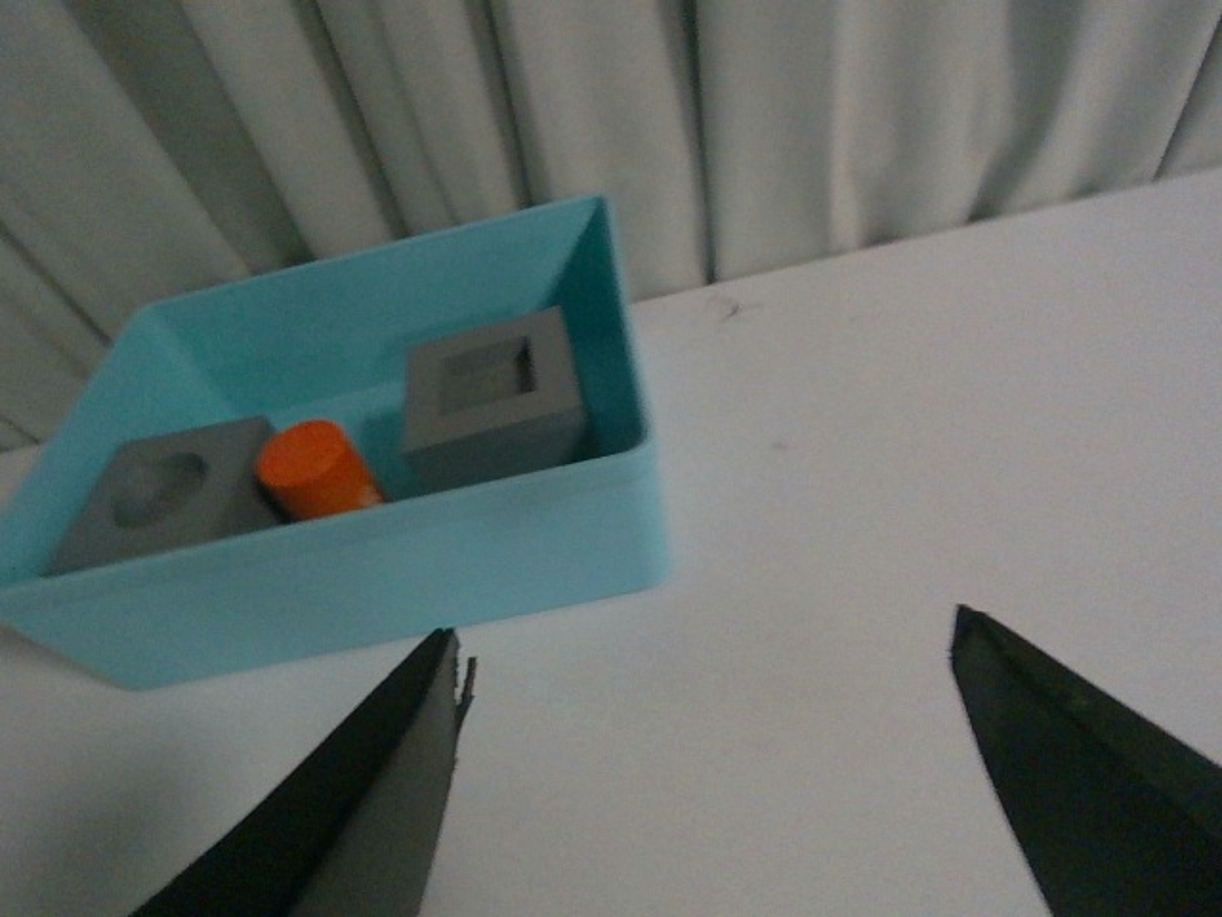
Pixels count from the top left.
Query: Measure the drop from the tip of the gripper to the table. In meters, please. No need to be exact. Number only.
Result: 0.23
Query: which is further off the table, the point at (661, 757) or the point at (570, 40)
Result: point at (570, 40)
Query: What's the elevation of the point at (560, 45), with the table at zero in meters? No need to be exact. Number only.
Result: 0.18
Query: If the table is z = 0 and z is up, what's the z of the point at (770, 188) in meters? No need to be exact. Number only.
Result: 0.06
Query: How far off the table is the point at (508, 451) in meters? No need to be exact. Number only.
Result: 0.07
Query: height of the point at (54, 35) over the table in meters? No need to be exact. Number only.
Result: 0.24
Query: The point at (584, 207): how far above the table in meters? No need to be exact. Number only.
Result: 0.09
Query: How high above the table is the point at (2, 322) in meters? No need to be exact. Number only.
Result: 0.10
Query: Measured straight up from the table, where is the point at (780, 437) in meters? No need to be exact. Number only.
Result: 0.00
